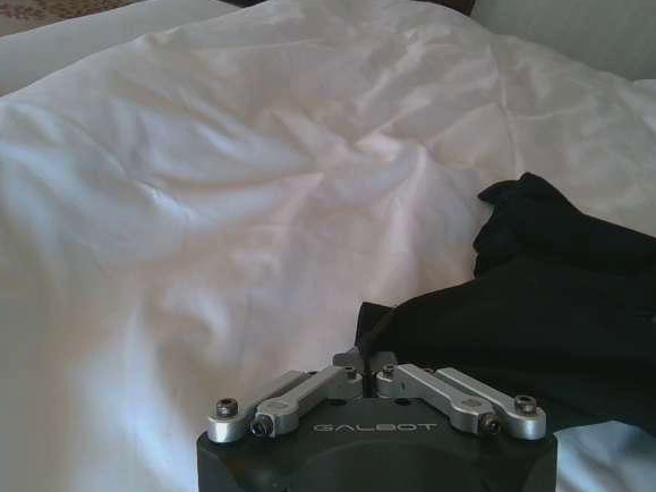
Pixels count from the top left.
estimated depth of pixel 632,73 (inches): 118.8
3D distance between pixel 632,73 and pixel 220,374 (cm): 372.9
